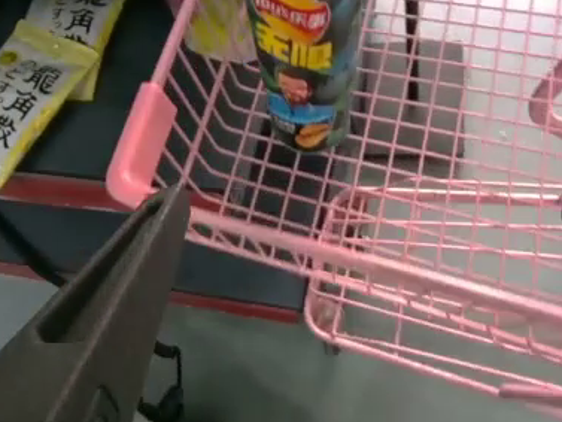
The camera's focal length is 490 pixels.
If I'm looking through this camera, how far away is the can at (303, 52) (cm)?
29.2 cm.
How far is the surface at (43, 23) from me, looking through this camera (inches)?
25.6 in.
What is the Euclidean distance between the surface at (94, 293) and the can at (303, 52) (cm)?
23.3 cm.
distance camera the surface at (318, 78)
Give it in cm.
31.4 cm.
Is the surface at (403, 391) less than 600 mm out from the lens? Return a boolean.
False
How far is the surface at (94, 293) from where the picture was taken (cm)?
9.1 cm.
